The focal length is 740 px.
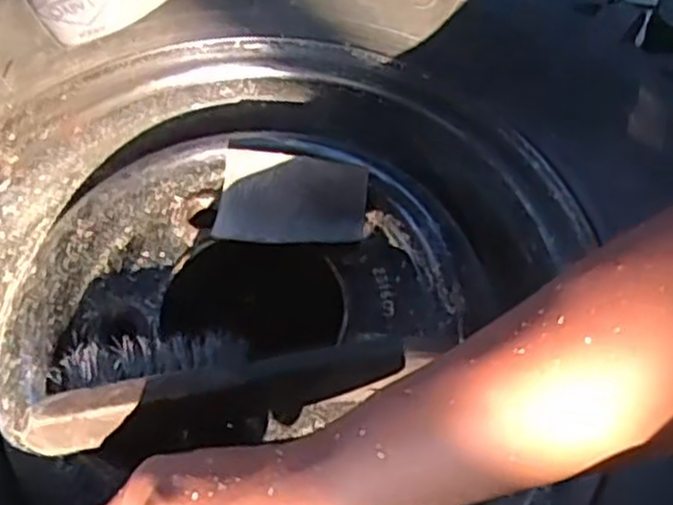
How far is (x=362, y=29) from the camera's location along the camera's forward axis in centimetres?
56.5

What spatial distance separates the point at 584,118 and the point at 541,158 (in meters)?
0.040

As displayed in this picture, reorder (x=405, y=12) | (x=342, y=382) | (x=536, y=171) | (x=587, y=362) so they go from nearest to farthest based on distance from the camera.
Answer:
1. (x=587, y=362)
2. (x=342, y=382)
3. (x=536, y=171)
4. (x=405, y=12)

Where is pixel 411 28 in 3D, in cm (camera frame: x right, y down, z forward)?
(5.8, -17.3, 56.1)

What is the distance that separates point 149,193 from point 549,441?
1.110ft

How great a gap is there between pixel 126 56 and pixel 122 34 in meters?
0.017

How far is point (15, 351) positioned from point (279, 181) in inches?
7.62

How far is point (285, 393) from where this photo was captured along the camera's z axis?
422 millimetres

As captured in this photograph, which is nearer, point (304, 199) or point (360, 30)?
point (304, 199)

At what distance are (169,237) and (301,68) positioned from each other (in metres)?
0.171

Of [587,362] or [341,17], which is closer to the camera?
[587,362]

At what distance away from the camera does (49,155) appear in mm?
544

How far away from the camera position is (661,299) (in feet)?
0.826

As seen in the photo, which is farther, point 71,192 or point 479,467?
point 71,192

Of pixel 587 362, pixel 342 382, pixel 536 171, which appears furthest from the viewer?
pixel 536 171

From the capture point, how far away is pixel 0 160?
0.521 m

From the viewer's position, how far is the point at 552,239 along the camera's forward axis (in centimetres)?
49.2

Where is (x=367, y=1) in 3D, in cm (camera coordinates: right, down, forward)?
(2.4, -19.4, 56.5)

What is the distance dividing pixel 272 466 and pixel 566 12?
0.425 meters

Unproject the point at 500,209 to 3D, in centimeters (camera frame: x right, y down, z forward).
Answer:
(11.7, -3.1, 52.6)

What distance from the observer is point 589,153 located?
1.633ft

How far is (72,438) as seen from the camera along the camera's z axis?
0.403 metres

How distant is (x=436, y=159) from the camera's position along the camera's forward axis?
21.84 inches
